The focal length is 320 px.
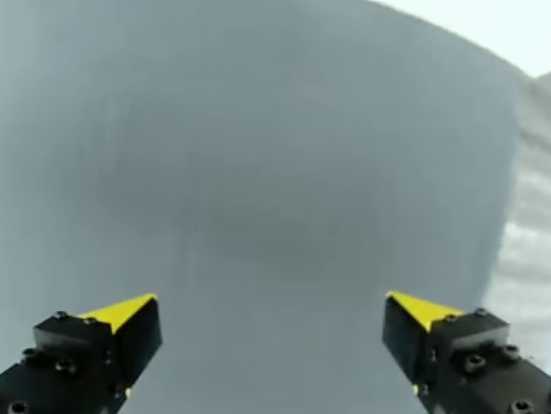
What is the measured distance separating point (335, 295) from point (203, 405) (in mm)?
218

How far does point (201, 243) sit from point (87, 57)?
0.287m

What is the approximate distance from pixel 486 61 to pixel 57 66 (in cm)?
59.6

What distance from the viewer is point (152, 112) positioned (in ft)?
1.084

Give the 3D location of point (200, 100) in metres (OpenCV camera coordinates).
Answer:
(-0.084, -0.117, 0.331)

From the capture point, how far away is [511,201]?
337 millimetres

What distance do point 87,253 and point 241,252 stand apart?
191 millimetres

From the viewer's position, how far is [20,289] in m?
0.331

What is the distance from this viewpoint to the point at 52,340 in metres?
0.068

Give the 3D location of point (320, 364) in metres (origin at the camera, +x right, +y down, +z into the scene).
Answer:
(0.053, 0.184, 0.336)

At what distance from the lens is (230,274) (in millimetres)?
333

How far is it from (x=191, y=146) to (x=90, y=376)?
29.0cm

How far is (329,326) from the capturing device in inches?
13.19

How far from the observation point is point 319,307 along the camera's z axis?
0.335 metres

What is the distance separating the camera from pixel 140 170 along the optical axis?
0.331 meters

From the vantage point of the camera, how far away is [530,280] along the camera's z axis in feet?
1.111

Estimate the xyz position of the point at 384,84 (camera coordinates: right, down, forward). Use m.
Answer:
(0.128, -0.141, 0.333)

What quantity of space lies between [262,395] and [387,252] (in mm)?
225
